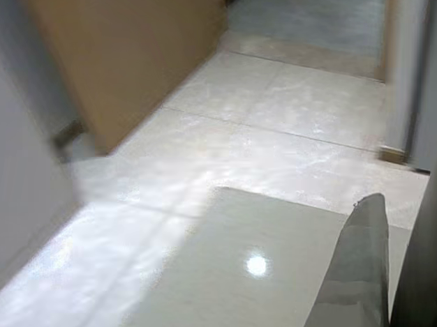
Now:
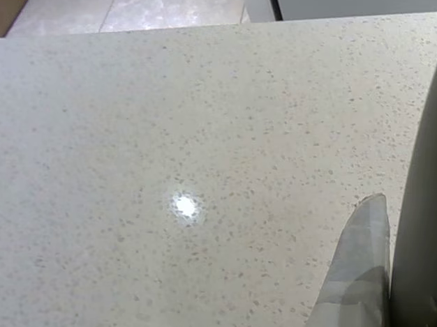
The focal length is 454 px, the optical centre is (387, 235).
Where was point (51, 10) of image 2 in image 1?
[218, 77]
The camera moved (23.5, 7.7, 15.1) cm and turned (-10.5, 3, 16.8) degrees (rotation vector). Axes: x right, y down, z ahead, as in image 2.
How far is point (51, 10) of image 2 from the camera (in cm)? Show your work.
In image 1: (218, 77)
Lens distortion: too large to triangulate
Estimated depth ~ 202.8 cm
